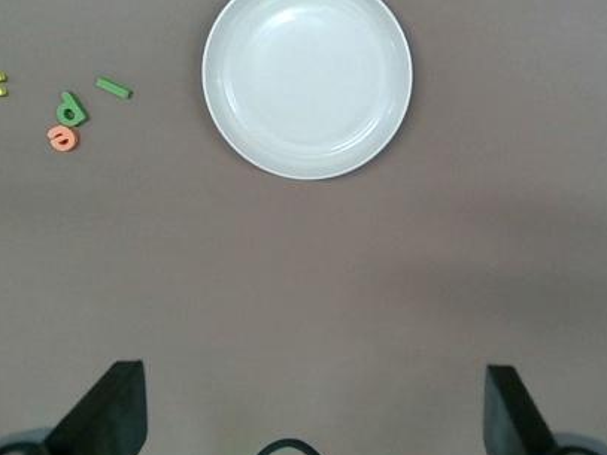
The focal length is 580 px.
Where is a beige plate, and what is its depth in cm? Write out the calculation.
Pixel: (306, 75)
Edges: (202, 74), (412, 74)
Size in pixels = 412 − 202 = 210 px
True size ≈ 20.0 cm
Depth = focal length × true size / size in pixels = 580 × 20.0 / 210 = 55.2 cm
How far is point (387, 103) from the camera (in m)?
0.568
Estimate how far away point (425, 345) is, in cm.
63.9
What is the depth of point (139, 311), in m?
0.626
